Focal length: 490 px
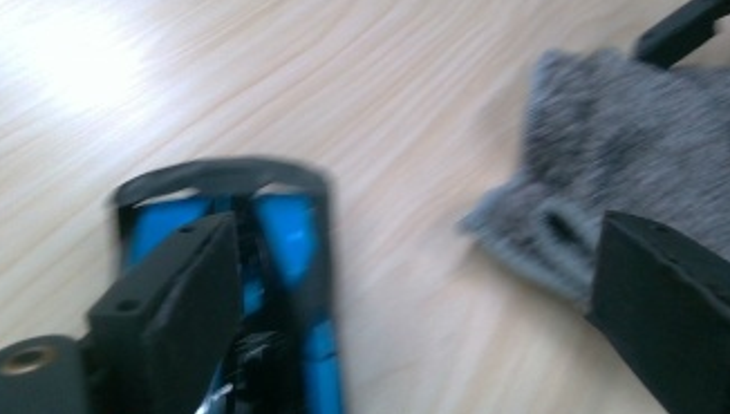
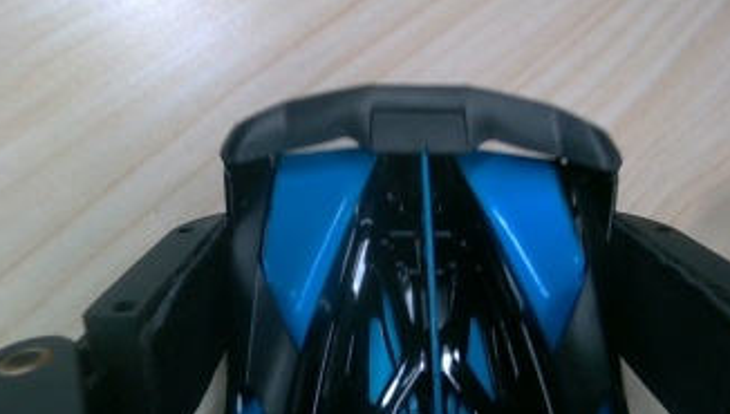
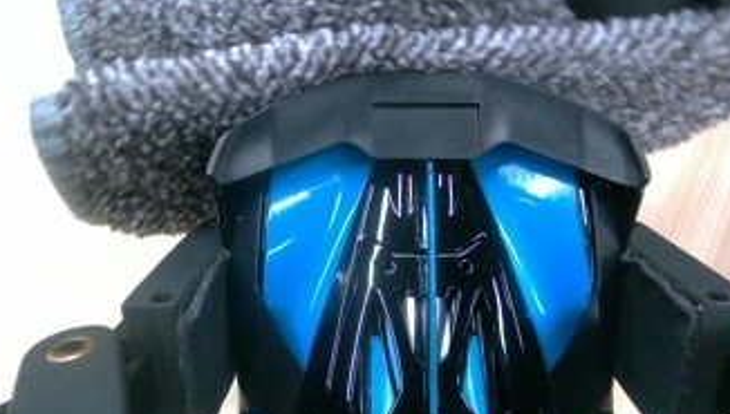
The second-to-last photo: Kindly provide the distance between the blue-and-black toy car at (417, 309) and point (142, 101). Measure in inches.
approximately 3.8 inches

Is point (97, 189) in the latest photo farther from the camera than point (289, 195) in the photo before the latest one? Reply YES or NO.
YES

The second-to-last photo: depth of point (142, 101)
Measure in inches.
approximately 5.1 inches

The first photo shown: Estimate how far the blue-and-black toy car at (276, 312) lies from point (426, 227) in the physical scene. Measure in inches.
approximately 3.0 inches

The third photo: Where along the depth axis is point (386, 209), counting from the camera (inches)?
approximately 3.0 inches

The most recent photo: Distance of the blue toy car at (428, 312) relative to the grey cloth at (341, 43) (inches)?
approximately 1.7 inches

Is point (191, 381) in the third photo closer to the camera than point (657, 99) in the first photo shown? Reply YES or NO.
YES

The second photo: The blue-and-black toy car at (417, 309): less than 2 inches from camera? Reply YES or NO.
NO

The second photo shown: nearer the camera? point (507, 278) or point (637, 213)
point (507, 278)

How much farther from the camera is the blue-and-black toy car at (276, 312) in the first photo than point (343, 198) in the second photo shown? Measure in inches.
2.3 inches

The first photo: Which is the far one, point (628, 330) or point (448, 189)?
point (448, 189)

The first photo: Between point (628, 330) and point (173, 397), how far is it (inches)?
approximately 2.8 inches

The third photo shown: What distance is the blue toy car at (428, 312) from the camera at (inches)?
approximately 2.9 inches

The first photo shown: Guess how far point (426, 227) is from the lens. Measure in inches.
approximately 7.4 inches

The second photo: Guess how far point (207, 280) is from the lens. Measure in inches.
approximately 3.1 inches

